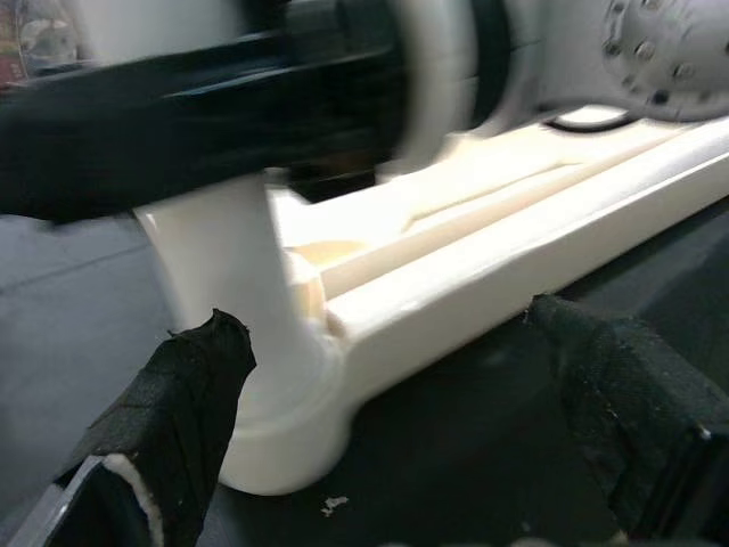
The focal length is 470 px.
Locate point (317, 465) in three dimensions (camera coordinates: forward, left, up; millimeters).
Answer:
(167, 18, -69)

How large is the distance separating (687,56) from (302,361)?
0.146 m

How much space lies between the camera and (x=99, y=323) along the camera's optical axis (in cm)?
26.5

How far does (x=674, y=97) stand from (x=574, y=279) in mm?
134

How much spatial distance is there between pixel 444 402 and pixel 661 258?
175 mm

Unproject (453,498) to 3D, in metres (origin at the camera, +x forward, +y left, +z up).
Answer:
(0.167, -0.032, -0.081)

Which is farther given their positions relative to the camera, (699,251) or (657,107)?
(699,251)

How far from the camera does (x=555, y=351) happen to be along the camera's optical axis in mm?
95

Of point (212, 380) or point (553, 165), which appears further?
point (553, 165)

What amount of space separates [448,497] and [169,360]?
127 millimetres

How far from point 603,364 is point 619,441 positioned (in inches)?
0.48

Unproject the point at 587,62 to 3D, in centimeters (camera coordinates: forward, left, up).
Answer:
(13.3, -6.4, 6.1)

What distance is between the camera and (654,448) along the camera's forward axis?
6.5 cm

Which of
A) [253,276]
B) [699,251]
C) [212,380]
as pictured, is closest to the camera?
[212,380]

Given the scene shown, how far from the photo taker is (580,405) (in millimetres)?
84

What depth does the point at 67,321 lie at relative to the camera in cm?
26.8

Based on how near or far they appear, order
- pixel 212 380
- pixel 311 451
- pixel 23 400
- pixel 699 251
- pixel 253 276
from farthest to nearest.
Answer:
pixel 699 251 → pixel 23 400 → pixel 311 451 → pixel 253 276 → pixel 212 380

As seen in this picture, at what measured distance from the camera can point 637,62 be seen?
0.130 m

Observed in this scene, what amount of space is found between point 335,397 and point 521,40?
0.421ft

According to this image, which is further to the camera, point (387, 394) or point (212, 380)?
point (387, 394)

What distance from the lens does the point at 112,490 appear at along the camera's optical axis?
0.058 meters

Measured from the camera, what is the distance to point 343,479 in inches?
6.63

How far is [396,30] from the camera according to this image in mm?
91
